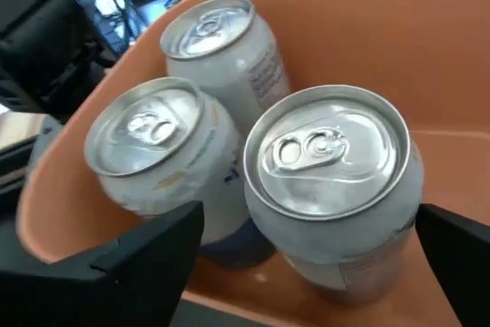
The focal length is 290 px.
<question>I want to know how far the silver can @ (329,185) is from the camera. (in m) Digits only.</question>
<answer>0.096</answer>
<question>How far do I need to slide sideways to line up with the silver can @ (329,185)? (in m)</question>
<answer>0.005 right</answer>
